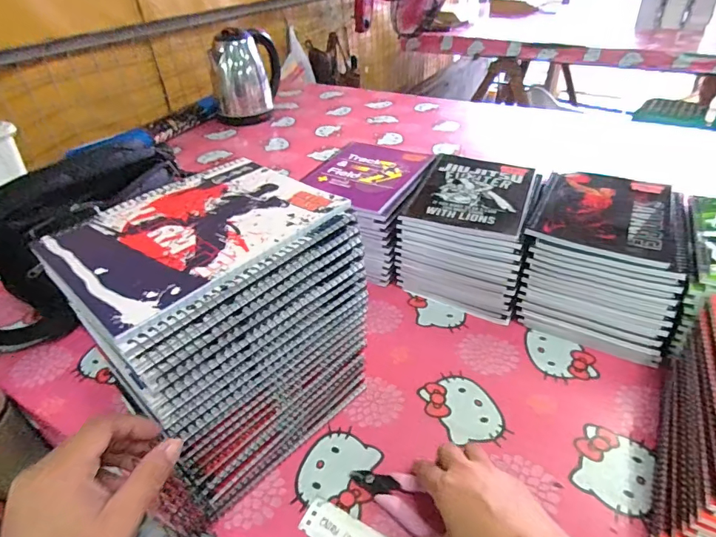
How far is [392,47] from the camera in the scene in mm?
2202

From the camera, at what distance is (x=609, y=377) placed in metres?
0.489

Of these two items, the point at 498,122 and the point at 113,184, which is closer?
the point at 113,184

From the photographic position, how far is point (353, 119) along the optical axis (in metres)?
1.187

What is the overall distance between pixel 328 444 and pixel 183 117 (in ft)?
3.280

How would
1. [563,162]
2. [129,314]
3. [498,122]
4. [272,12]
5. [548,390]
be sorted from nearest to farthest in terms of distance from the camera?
[129,314], [548,390], [563,162], [498,122], [272,12]

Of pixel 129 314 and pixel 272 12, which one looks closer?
pixel 129 314

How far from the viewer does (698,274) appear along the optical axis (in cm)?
45.7

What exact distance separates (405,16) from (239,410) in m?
1.784

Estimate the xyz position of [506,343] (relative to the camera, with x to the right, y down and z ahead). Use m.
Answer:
(0.180, 0.091, 0.533)

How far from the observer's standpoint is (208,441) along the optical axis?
13.16 inches

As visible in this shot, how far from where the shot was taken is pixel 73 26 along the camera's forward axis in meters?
0.957

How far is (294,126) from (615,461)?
40.17 inches

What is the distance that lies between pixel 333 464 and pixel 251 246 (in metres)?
0.237

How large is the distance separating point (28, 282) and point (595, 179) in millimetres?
780

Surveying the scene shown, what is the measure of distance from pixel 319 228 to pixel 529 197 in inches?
14.16

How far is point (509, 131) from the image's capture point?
1.113 meters

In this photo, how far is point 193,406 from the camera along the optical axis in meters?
0.306

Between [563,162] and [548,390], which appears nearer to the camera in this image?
[548,390]

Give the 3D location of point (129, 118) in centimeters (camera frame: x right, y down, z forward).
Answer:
(-61.3, -40.2, 118.1)

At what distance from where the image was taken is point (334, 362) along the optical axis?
0.424 metres

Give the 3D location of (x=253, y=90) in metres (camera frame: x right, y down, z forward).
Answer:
(-0.279, -0.475, 1.173)

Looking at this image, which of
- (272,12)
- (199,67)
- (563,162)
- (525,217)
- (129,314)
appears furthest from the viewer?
(272,12)
